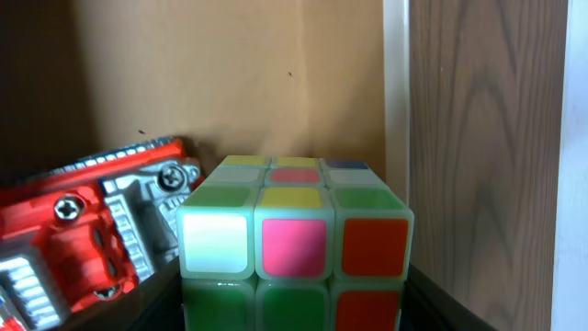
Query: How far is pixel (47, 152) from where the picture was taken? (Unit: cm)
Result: Around 16.5 cm.
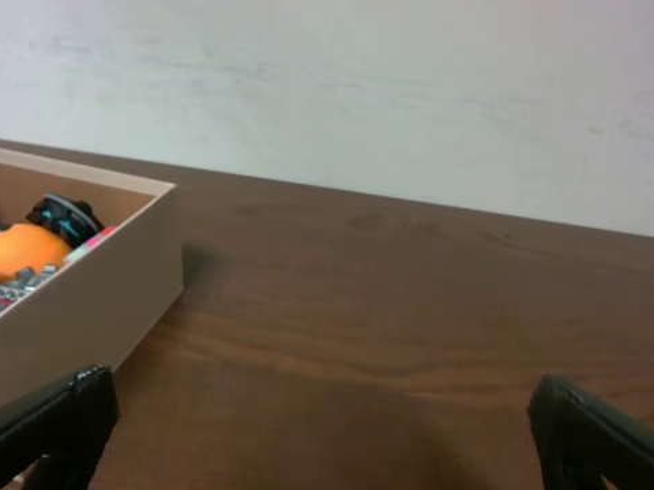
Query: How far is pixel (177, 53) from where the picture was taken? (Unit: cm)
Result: Around 55.7 cm.
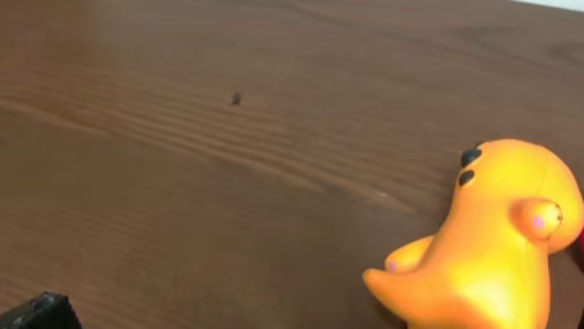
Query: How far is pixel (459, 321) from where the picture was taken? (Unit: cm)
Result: Around 21.0 cm.
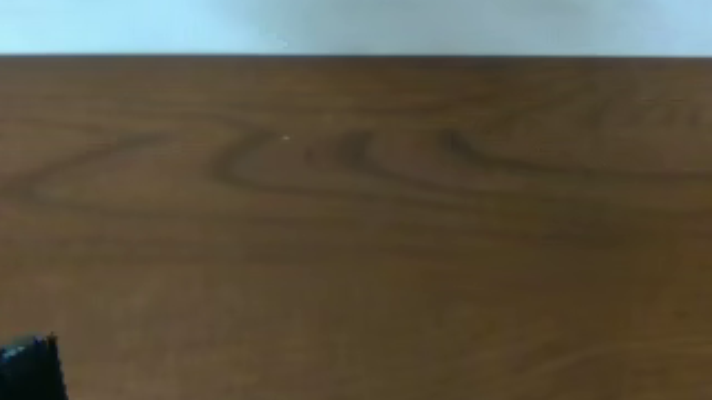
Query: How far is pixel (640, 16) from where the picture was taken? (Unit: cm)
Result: Around 52.8 cm.
